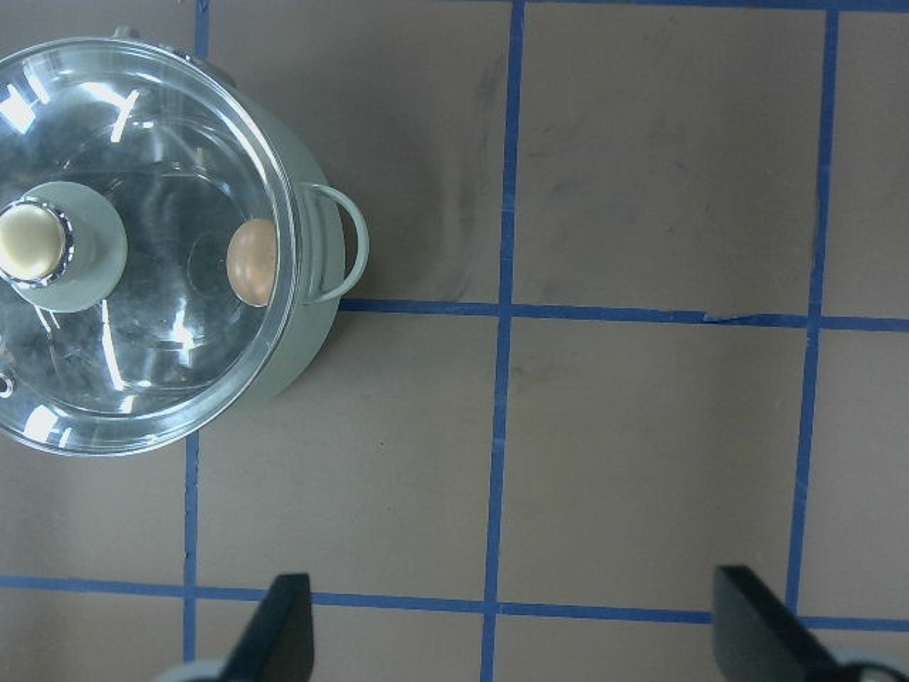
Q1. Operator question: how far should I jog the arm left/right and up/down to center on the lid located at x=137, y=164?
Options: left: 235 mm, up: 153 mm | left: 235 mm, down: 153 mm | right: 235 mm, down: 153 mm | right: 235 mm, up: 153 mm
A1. left: 235 mm, up: 153 mm

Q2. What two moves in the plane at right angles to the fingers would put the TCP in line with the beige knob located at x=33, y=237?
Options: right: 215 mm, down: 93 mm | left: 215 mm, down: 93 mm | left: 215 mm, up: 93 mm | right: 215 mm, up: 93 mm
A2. left: 215 mm, up: 93 mm

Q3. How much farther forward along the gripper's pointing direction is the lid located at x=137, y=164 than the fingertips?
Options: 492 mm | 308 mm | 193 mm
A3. 308 mm

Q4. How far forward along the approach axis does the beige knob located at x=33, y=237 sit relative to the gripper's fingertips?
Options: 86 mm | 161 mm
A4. 161 mm

